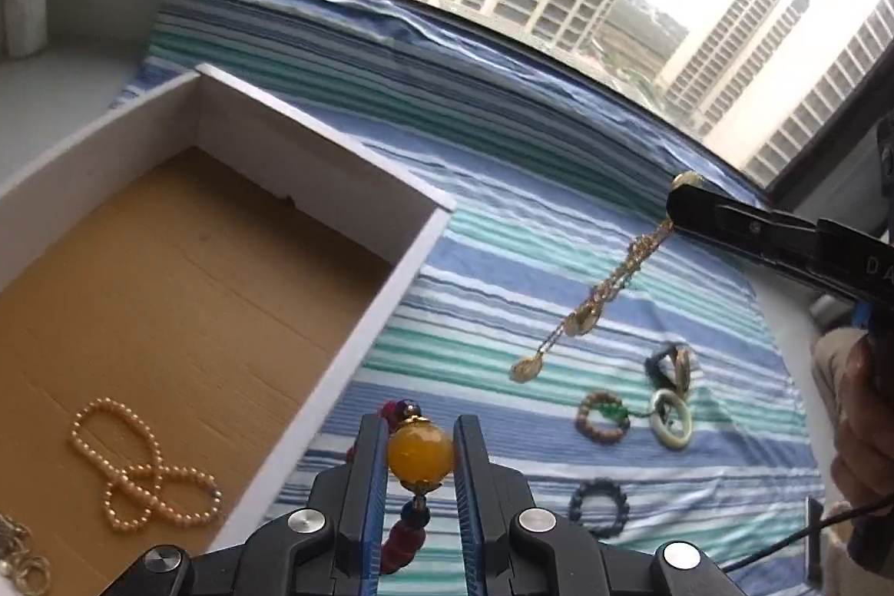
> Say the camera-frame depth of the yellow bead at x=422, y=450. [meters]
0.112
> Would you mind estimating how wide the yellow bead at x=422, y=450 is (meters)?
0.017
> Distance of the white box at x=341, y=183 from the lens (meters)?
0.443
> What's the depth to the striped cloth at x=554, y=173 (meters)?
0.734
